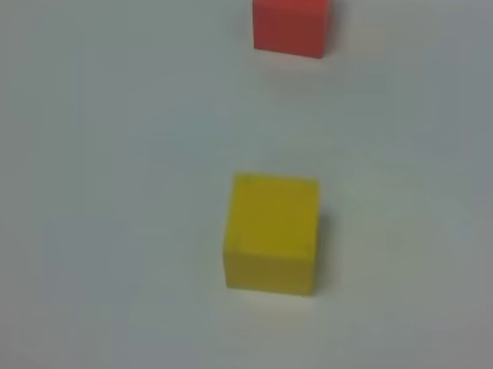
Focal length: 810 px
Question: Does reaching the yellow cube at (272, 234) mean moving the hand left or right?
Answer: Right.

Question: hmm, the red cube at (294, 6)... left of my hand or right?
Answer: Right.

Question: After a 40 centimeters push forward along its pointing axis, is the end effector still shy of the yellow cube at (272, 234)?
Answer: No.

Question: From the camera, how far is the red cube at (294, 6)? A rough figure will do.
Answer: Approx. 42 centimeters.

